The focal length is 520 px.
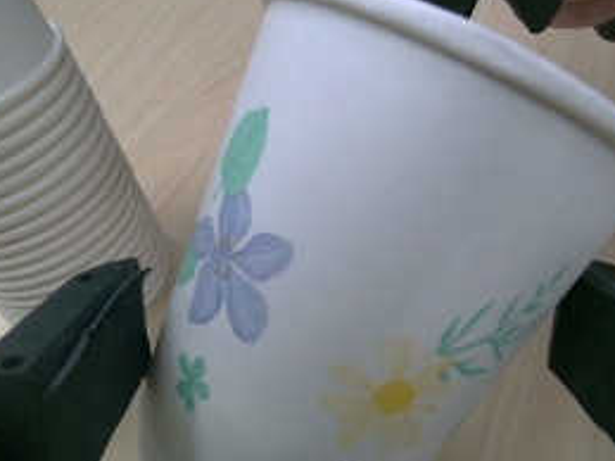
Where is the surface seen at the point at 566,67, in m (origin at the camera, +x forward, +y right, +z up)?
(0.288, 0.142, 0.089)

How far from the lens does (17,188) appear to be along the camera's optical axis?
0.152 meters

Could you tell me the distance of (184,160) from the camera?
27.7 cm

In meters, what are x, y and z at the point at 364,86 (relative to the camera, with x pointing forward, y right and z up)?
(0.058, 0.006, 0.016)

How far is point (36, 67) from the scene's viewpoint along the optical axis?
147 mm

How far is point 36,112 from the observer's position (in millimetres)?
148

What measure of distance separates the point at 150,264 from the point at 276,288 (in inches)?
6.13

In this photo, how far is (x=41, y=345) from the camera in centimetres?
6.6

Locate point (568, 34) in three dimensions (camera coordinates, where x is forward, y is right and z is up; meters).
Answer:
(0.312, 0.155, 0.116)

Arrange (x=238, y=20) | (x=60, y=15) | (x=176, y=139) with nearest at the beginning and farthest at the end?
(x=176, y=139) < (x=238, y=20) < (x=60, y=15)

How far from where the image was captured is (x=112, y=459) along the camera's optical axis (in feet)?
0.548

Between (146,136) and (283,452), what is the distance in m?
0.261

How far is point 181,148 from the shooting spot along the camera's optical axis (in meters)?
0.286

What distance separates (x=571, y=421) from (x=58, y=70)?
0.621 feet

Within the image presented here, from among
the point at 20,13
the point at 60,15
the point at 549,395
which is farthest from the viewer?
the point at 60,15

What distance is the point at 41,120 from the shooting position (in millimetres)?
150

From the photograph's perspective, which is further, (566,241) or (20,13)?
(20,13)

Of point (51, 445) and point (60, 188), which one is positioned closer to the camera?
point (51, 445)

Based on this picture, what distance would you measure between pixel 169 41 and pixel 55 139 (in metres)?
0.257

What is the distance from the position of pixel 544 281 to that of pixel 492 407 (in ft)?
0.373

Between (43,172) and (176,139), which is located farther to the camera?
(176,139)

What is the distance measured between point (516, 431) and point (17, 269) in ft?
0.555

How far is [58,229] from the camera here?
0.166m
